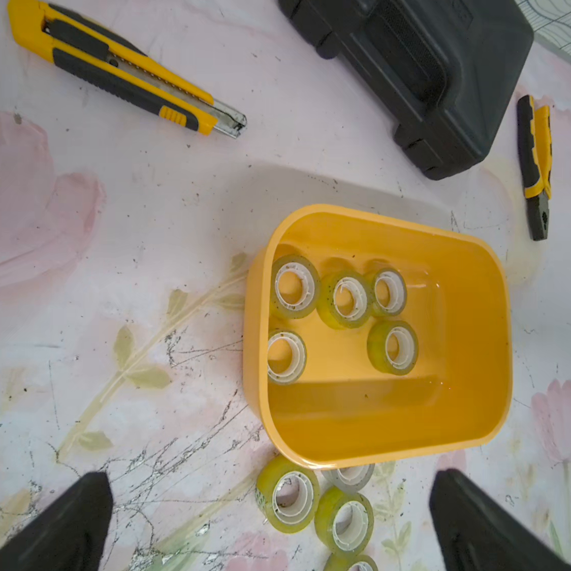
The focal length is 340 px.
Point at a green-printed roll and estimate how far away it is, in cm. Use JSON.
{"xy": [394, 362], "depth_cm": 31.5}
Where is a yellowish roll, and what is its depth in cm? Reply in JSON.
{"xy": [347, 314], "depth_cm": 30.1}
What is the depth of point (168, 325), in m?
0.245
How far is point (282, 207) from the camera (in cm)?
29.0
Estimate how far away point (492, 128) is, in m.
0.312
